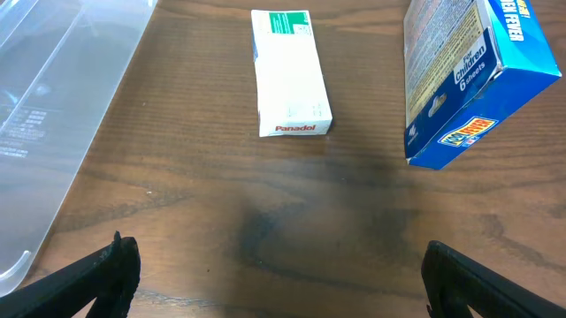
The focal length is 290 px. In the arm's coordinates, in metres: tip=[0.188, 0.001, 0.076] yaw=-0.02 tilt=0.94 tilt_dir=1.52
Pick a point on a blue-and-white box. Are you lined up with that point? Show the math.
Blue-and-white box: at (480, 63)
Spot straight below the gripper: (274, 287)
Offset right in the picture ≈ 0.098 m
Offset up in the picture ≈ 0.094 m
Picture right, in the arm's axes = (cos(yaw), sin(yaw)) = (cos(-0.02), sin(-0.02)) = (1.000, -0.020)
Picture up, in the arm's axes = (-sin(yaw), cos(yaw)) = (0.020, 1.000)
Move = offset right × picture right + offset up × picture up = 0.098 × (1.000, -0.020) + 0.094 × (0.020, 1.000) = (0.100, 0.092) m
New position = tip + move = (0.188, 0.001) + (0.100, 0.092) = (0.288, 0.093) m
Length of the move = √(0.100² + 0.092²) = 0.136 m
Lined up (within 0.02 m)? 0.136 ≥ 0.02, so no
